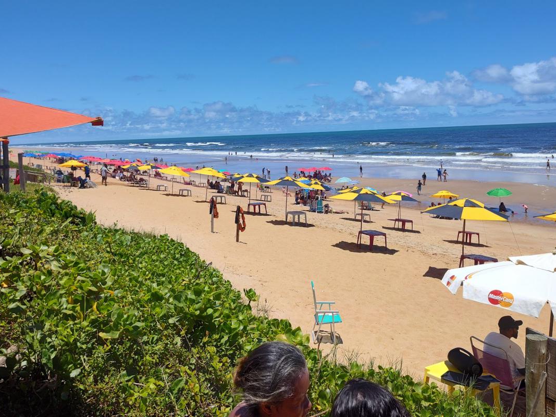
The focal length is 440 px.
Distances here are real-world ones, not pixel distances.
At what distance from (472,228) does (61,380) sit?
1991 cm

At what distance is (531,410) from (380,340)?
4205 mm

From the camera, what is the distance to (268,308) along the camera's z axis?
7726mm

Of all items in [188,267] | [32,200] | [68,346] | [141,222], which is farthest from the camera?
[141,222]

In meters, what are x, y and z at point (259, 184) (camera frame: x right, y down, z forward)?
(-1.36, -1.77, 31.94)

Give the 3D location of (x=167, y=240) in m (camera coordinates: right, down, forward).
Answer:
(-1.57, 0.45, 6.19)

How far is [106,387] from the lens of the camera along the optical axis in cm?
246

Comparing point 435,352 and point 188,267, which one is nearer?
point 188,267

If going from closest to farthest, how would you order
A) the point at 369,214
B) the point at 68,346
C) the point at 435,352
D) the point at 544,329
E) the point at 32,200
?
the point at 68,346 < the point at 32,200 < the point at 435,352 < the point at 544,329 < the point at 369,214

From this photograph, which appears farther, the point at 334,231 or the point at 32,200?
the point at 334,231

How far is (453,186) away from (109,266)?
1273 inches

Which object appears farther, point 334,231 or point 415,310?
point 334,231

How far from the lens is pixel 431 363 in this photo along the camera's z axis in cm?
684

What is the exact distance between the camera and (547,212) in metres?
21.8

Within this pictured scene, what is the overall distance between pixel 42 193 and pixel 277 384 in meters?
5.82

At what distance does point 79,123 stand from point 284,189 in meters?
31.2

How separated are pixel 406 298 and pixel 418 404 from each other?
733 cm

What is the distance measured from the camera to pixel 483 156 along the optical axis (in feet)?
187

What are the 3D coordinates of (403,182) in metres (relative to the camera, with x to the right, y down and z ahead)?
(10.31, -2.15, 35.67)

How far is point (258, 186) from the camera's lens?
103ft

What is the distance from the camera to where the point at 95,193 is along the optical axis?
24.5 metres

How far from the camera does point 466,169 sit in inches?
1757

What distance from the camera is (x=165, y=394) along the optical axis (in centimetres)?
254
